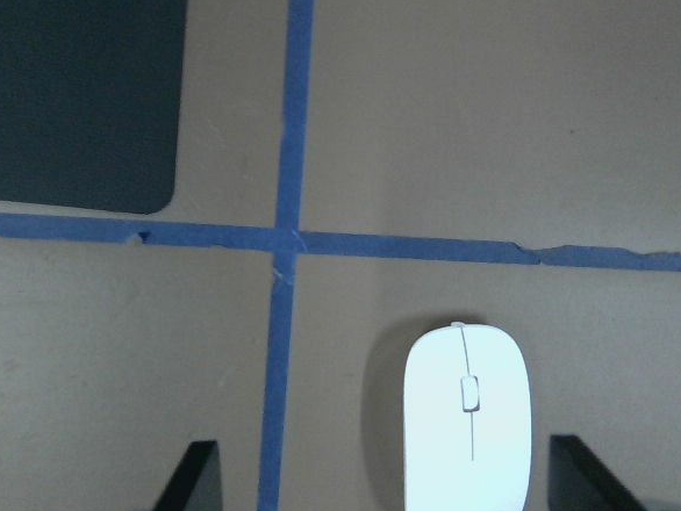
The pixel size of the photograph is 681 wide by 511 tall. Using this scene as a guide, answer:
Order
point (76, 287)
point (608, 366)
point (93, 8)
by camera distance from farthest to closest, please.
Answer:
point (608, 366)
point (76, 287)
point (93, 8)

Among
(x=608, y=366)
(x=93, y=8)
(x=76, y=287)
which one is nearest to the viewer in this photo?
(x=93, y=8)

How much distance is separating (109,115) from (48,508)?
7.02 inches

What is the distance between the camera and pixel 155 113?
212 mm

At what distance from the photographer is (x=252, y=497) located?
256 mm

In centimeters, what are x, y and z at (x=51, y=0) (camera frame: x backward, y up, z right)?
(-19.8, 9.4, -10.6)

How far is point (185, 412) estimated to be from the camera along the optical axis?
24.3cm

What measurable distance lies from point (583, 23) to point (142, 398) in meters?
0.249

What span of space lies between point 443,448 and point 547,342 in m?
0.073

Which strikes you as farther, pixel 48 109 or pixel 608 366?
pixel 608 366

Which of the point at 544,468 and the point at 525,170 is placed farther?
the point at 544,468

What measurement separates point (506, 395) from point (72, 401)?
0.189 metres

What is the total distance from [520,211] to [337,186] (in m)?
0.083

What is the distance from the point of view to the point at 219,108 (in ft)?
0.706

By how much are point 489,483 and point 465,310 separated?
0.077 metres

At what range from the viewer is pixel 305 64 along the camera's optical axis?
21.6 centimetres

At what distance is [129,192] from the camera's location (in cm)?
21.7

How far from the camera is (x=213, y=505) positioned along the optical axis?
0.452 ft

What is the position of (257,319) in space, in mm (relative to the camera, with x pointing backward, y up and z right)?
(-237, -28, -36)

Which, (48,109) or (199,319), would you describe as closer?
(48,109)

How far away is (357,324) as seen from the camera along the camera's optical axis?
0.244 metres

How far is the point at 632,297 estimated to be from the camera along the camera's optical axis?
25.9cm

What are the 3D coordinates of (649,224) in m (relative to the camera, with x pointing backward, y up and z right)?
(-0.251, 0.014, 0.144)
